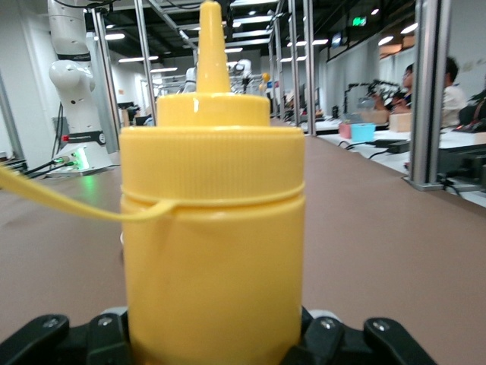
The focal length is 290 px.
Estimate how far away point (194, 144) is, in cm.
7.0
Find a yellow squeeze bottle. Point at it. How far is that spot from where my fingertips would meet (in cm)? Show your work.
Where the fingertips would meet: pixel (225, 290), depth ≈ 16.4 cm
Yellow squeeze bottle: pixel (213, 268), depth ≈ 7.5 cm
Ahead = object depth − fingertip depth = 7.5 − 16.4 = -8.9 cm
Right of the fingertips ≈ 0.3 cm
Down from the fingertips ≈ -3.8 cm
Straight-line distance = √(ahead² + right² + down²) = √((-8.9)² + 0.3² + (-3.8)²) = 9.7 cm
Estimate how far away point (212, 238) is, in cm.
7.3
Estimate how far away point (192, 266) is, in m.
0.075
